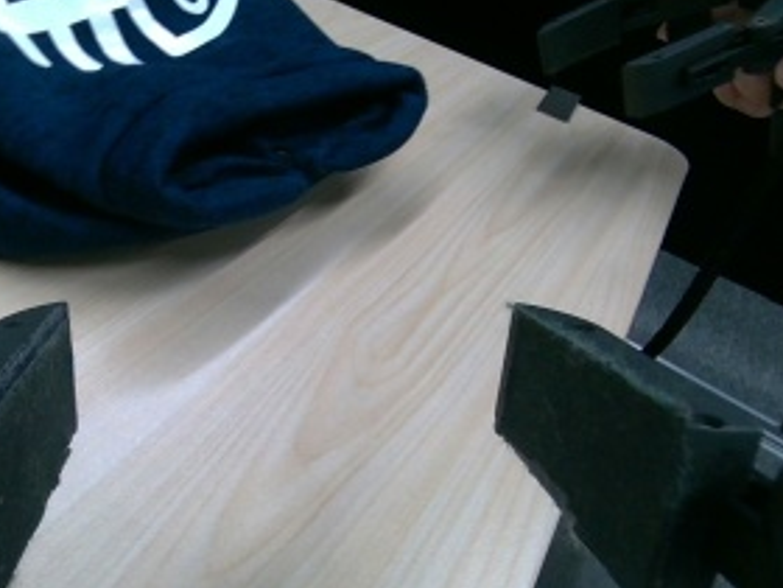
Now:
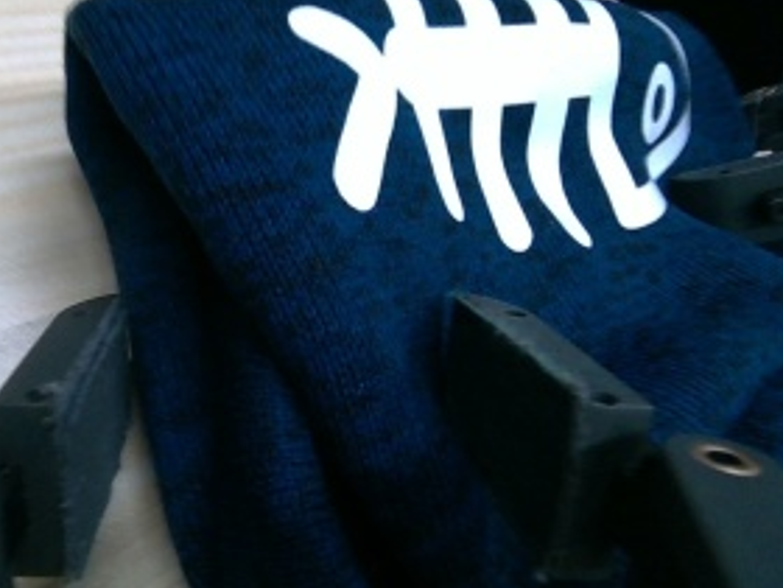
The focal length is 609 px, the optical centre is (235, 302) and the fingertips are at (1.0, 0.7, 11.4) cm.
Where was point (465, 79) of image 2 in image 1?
[38, 19]
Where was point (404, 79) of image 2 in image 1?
out of view
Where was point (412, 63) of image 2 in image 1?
[3, 19]
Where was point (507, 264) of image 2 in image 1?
[83, 75]
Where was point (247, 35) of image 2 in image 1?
out of view
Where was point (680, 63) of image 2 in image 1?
out of view
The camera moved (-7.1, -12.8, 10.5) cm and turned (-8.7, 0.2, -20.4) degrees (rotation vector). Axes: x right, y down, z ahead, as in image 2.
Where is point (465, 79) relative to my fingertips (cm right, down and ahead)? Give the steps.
Same point in image 1: (38, 19)
Lens distortion: small
Corrected for the turn = (38, 19) rotated by (8.7, -0.2, 20.4) degrees = (156, -160)
Parallax in x = 156 - 465 = -309 px
Pixels from centre = 156 - 235 = -79 px
Depth = (focal length * move right - pixels from centre * move ahead) / parallax = (609 * (-7.1) - (-79) * 10.5) / (-309) = (-4323.9 - (-829.5)) / (-309) = -3494.4 / (-309) = 11.3 cm
Right of the camera = (x - centre x) * depth / focal length = (465 - 235) * 11.3 / 609 = 4.3 cm
Down from the camera = (y - centre y) * depth / focal length = (79 - 302) * 11.3 / 609 = -4.1 cm
Offset = (right, down, depth) - fingertips = (4.3, -4.1, 11.3) - (1.0, 0.7, 11.4) = (3.3, -4.8, -0.1) cm
Is that point where the fingertips would close? no
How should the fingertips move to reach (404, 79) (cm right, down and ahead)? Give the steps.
Same point in image 1: out of view, so can't triangulate
Depth by eye ≈ 10.7 cm
Right of the camera = (x - centre x) * depth / focal length = (404 - 235) * 10.7 / 609 = 3.0 cm
Down from the camera = (y - centre y) * depth / focal length = (79 - 302) * 10.7 / 609 = -3.9 cm
Offset = (right, down, depth) - fingertips = (3.0, -3.9, 10.7) - (1.0, 0.7, 11.4) = (2.0, -4.6, -0.7) cm
Is that point where the fingertips would close? no
